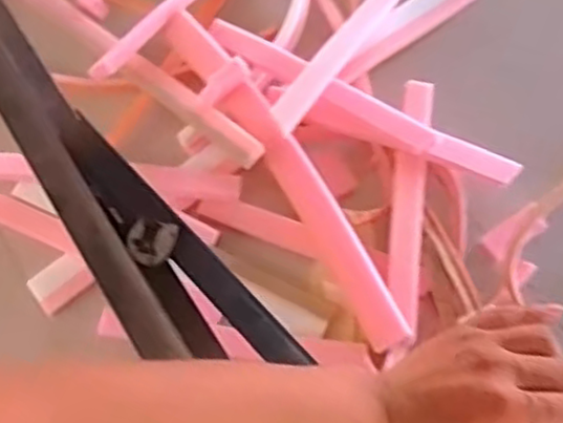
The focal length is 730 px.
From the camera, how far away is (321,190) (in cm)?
138.1

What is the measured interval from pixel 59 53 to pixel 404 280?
2.947 feet

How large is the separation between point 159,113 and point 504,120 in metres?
0.714

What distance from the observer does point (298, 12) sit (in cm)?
150.1

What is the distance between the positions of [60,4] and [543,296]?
1178 millimetres

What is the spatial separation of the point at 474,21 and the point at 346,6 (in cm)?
28.6

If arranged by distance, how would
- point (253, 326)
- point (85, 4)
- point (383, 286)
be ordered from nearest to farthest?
point (253, 326)
point (383, 286)
point (85, 4)

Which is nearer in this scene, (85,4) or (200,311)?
(200,311)

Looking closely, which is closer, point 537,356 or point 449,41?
point 537,356

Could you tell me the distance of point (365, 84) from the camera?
58.54 inches

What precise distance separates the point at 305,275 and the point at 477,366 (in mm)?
939

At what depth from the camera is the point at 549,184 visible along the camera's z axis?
1444 millimetres

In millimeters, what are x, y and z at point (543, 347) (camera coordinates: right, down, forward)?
(164, 85, 479)

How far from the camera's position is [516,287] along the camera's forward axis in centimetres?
135.9

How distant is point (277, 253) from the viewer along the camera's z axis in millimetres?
1407

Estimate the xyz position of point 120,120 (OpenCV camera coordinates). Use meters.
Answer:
(-0.321, -0.182, 1.427)

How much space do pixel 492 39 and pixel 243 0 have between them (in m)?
0.544

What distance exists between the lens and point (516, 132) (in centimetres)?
151.4

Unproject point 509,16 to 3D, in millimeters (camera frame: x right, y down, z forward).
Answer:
(478, -412, 1531)

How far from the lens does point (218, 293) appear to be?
876 millimetres

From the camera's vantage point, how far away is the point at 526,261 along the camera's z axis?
1.386 m

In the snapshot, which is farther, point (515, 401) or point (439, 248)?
point (439, 248)

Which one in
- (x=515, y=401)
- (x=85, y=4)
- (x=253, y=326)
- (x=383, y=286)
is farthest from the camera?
(x=85, y=4)
